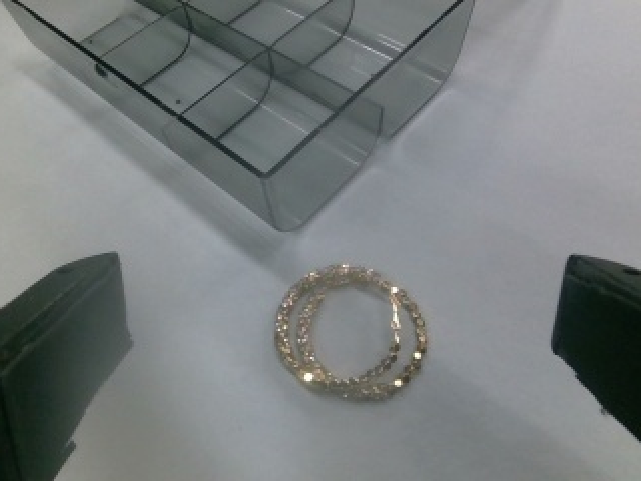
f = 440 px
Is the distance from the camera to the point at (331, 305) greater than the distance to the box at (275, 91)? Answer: No
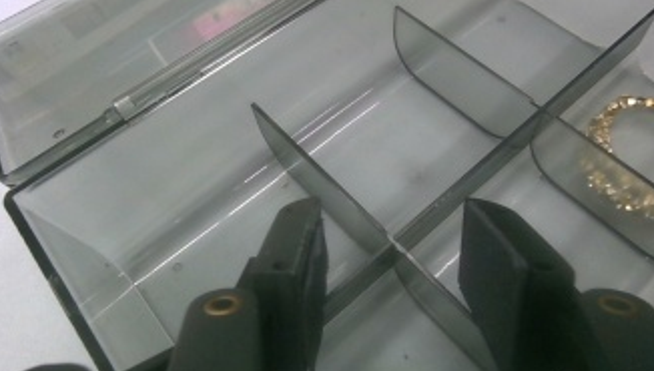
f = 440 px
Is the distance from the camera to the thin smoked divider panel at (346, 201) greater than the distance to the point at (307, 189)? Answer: No
